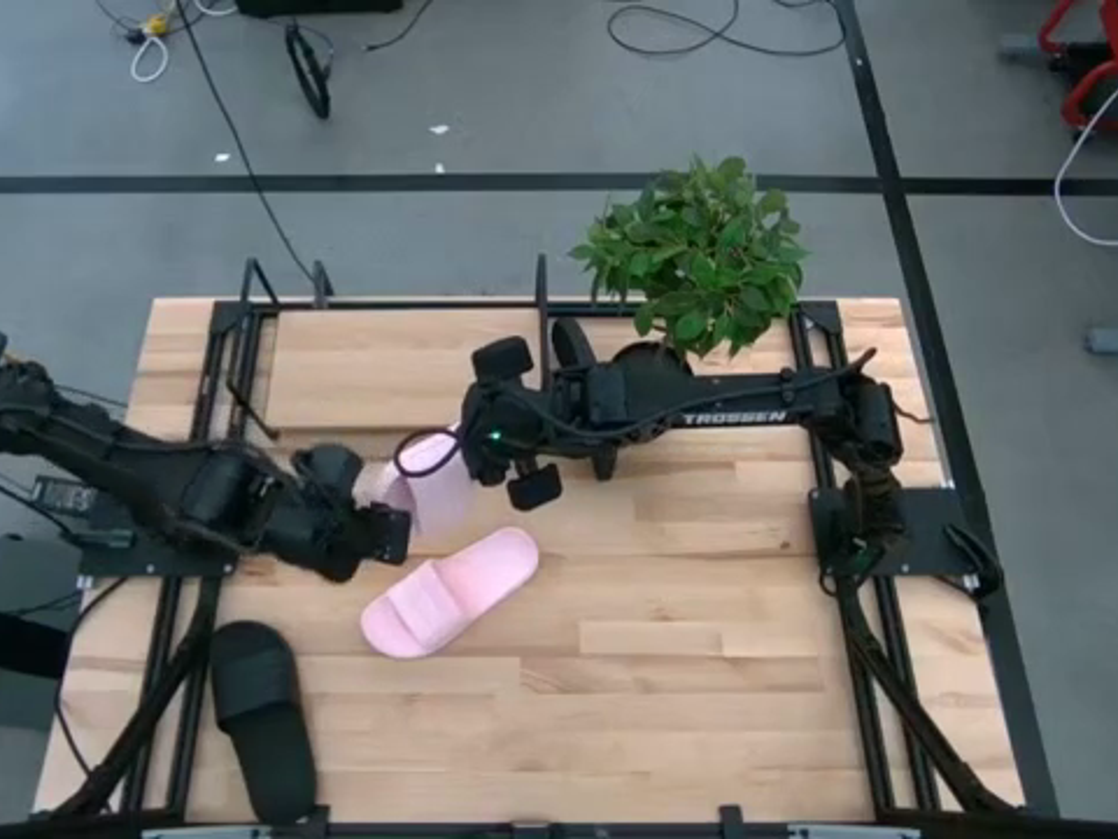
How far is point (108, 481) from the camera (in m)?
0.82
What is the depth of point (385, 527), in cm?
74.0
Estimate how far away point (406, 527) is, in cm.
74.2
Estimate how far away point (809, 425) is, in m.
0.67
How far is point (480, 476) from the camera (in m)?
0.78
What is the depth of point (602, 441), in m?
0.67
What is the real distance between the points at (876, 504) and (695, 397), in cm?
35.6
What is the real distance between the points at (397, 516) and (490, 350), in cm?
20.1
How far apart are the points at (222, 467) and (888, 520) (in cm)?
74.7
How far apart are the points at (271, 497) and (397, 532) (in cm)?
13.1
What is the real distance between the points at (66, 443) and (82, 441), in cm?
1.3
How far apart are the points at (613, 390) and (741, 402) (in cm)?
11.4
